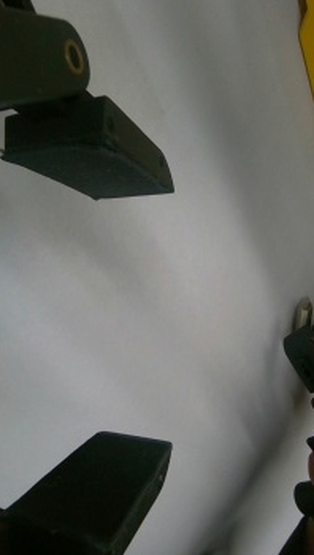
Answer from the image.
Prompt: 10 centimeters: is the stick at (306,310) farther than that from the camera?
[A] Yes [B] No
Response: [A] Yes

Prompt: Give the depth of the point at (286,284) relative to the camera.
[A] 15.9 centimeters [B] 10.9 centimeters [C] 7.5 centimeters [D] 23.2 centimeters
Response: [D] 23.2 centimeters

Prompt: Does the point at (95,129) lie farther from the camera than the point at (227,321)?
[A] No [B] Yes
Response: [A] No

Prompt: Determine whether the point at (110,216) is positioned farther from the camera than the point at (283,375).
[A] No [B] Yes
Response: [A] No

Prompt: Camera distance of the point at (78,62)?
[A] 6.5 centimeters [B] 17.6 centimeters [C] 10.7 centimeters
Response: [A] 6.5 centimeters

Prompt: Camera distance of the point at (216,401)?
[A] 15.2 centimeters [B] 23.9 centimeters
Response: [B] 23.9 centimeters

